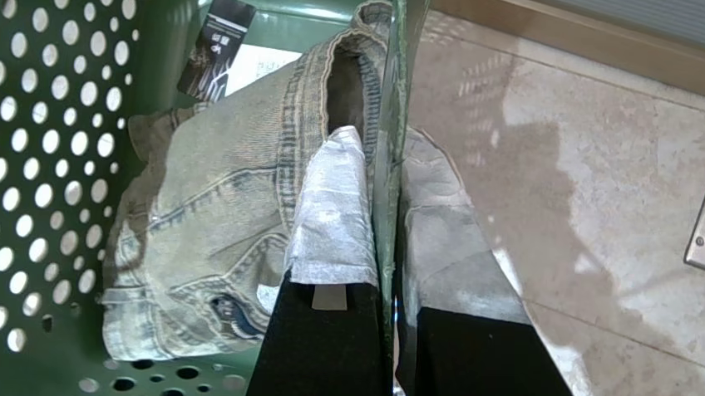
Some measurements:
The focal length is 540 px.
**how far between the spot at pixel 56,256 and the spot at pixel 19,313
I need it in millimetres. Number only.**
31

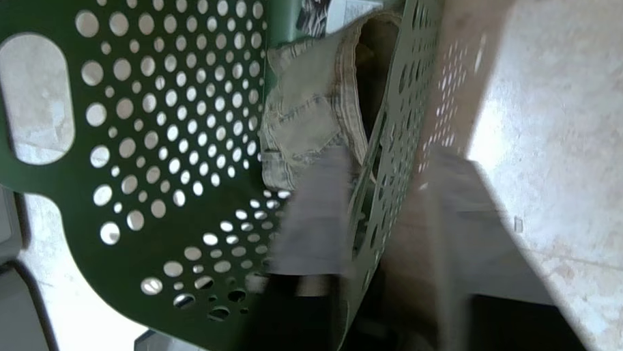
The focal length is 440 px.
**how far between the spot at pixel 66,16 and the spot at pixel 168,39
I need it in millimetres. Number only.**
102

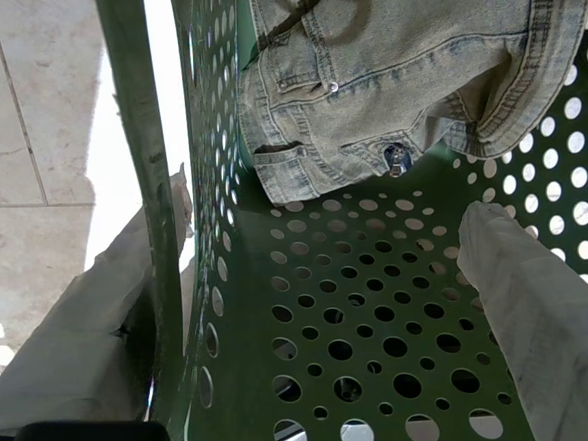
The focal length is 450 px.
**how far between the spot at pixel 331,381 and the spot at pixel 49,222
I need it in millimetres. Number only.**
410

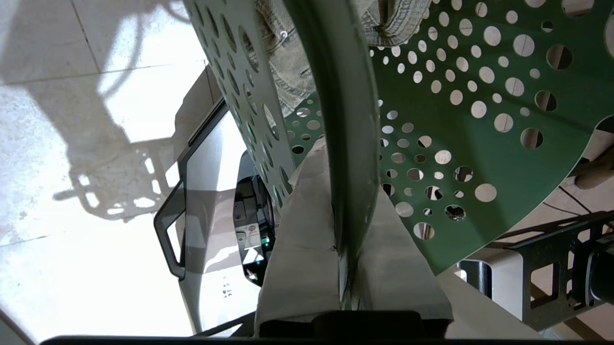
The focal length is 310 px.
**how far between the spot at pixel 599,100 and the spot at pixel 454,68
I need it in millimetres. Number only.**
104

